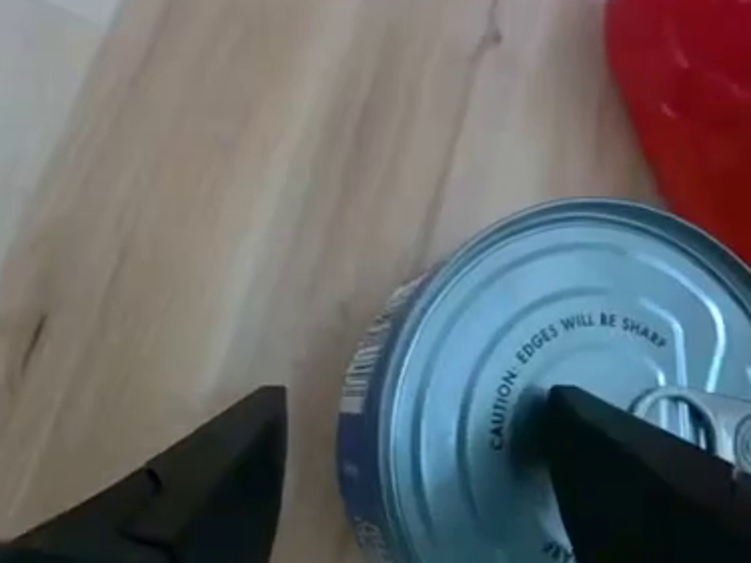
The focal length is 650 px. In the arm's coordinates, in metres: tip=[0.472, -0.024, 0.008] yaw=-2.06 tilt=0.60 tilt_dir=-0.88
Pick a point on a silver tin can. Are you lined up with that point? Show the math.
Silver tin can: pixel (515, 341)
Going straight down, the gripper lands at: (418, 415)
Error right in the image ~ 0.014 m
Error up in the image ~ 0.012 m
Image right, in the arm's axes = (cos(yaw), sin(yaw)) = (cos(-2.06), sin(-2.06)) = (-0.470, -0.883)
Image up, in the arm's axes = (-sin(yaw), cos(yaw)) = (0.883, -0.470)
Move = error right * image right + error up * image up = 0.014 * (-0.470, -0.883) + 0.012 * (0.883, -0.470) = (0.004, -0.018) m
Goal = tip + move = (0.472, -0.024) + (0.004, -0.018) = (0.476, -0.042) m
Length of the move = sqrt(0.004**2 + (-0.018)**2) = 0.018 m
Lined up (within 0.02 m)? 0.018 < 0.02, so yes
